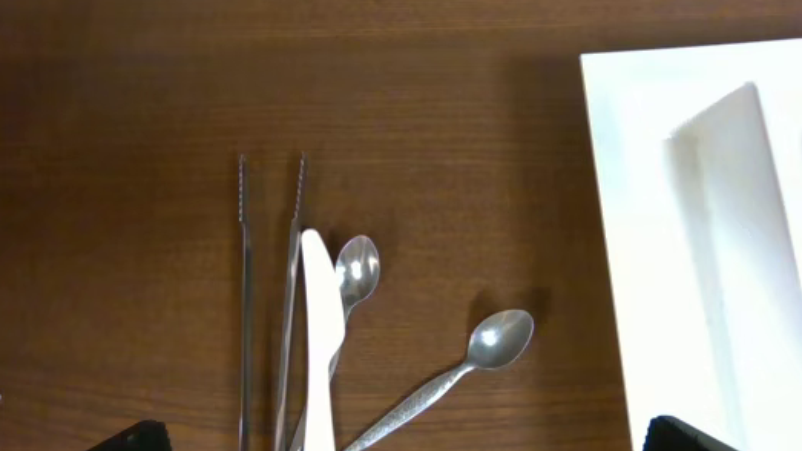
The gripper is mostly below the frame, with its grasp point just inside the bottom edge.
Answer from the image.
Centering the tool tip on the spoon at (x=503, y=335) calls for a sideways translation of 0.052 m right.
The distance separating the white knife from the fingertips is 0.211 m.
The distance between the lens and the spoon at (x=503, y=335) is 0.278 m.
